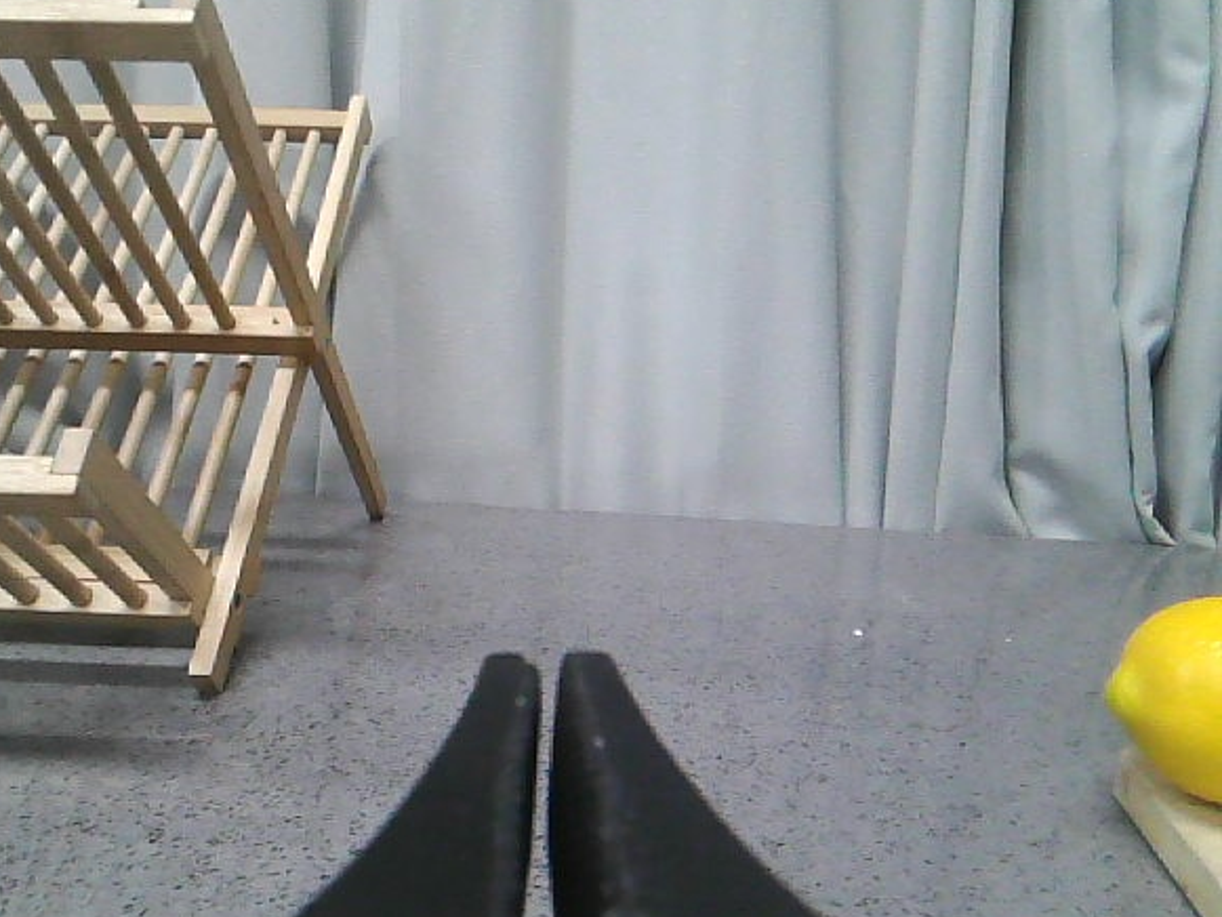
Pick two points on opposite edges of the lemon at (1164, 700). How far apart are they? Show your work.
Real size: about 5.0 cm
Opposite edges: (1164, 608), (1164, 775)
Size in pixels = 775 - 608 = 167 px
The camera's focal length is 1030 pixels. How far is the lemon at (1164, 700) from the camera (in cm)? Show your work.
Distance = focal length * real size / size in pixels = 1030 * 5.0 / 167 = 30.8 cm
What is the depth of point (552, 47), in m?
0.681
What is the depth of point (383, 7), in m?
0.669
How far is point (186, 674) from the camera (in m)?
0.452
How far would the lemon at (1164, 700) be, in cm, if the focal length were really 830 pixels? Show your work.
Distance = focal length * real size / size in pixels = 830 * 5.0 / 167 = 24.9 cm
